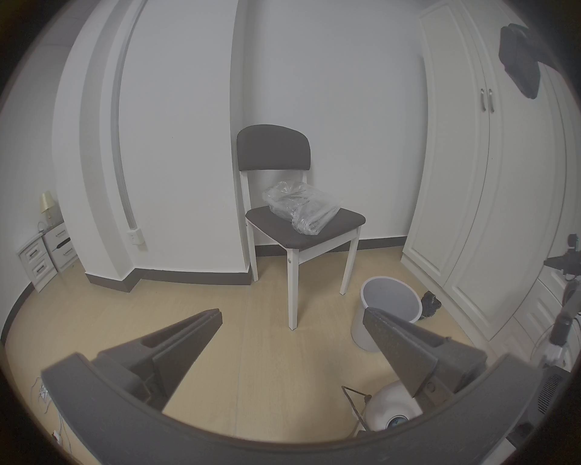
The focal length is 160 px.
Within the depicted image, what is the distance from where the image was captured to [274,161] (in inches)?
26.25

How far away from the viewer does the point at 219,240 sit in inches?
28.31

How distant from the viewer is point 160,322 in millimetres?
561

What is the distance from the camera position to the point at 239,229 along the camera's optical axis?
2.319ft

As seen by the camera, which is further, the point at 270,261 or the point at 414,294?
the point at 270,261

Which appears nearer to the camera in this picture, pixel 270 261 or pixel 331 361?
pixel 331 361

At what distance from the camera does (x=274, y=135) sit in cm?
62.6

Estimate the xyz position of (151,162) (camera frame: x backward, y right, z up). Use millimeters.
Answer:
(-528, -628, 320)

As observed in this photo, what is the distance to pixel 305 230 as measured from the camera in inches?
15.67

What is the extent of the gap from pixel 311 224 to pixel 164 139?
713mm

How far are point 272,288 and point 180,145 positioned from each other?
2.692ft

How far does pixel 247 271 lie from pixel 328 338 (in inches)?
20.38

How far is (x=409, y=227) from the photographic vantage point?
1.133m

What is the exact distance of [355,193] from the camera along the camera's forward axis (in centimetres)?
97.3

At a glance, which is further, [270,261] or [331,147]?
[270,261]

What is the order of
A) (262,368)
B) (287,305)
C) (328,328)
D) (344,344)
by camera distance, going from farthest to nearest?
(287,305) → (328,328) → (344,344) → (262,368)

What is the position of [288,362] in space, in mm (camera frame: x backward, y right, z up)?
(-472, -4, -480)

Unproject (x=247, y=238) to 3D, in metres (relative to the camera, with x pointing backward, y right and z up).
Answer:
(-0.746, -0.203, -0.028)

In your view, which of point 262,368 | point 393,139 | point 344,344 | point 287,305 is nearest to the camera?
point 262,368

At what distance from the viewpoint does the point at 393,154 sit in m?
0.870

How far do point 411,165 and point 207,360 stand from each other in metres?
1.617

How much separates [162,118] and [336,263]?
1.242 meters

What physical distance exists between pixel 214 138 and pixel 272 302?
2.569ft
